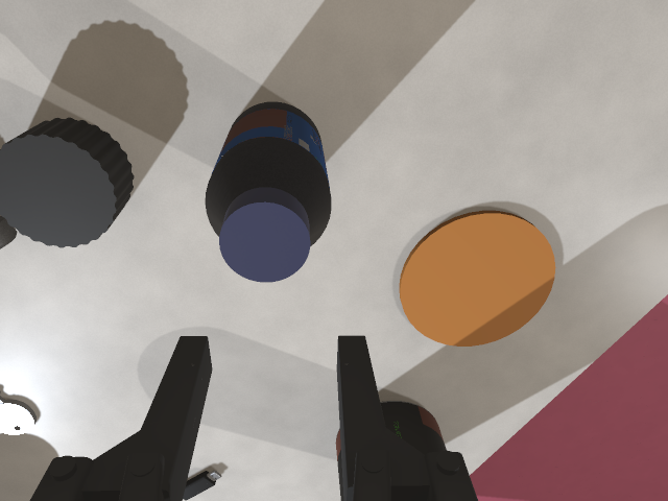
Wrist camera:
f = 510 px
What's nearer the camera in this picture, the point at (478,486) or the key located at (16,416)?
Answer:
key located at (16,416)
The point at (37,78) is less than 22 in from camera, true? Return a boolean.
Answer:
true
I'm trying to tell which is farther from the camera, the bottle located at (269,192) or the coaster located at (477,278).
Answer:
coaster
